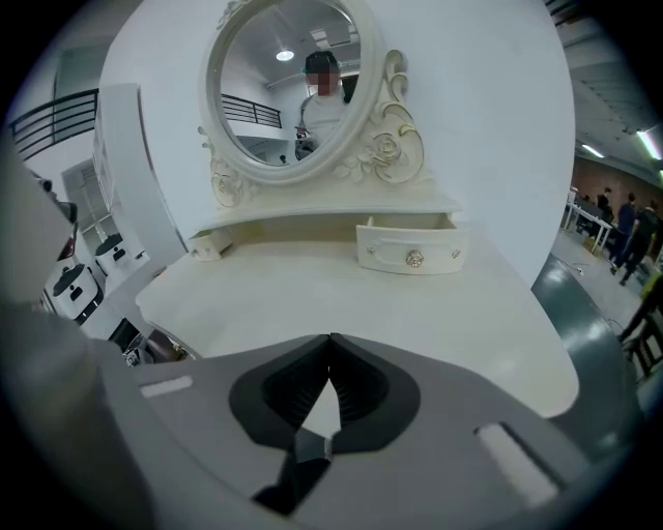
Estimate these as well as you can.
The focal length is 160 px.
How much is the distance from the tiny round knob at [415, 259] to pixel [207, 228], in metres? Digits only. 0.545
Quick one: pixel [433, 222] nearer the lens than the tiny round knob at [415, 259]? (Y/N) N
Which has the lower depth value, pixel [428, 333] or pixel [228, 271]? pixel [428, 333]
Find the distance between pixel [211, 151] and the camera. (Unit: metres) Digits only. 0.383
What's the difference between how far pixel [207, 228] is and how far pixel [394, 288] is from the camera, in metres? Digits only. 0.171
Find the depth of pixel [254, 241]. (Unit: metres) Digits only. 0.451
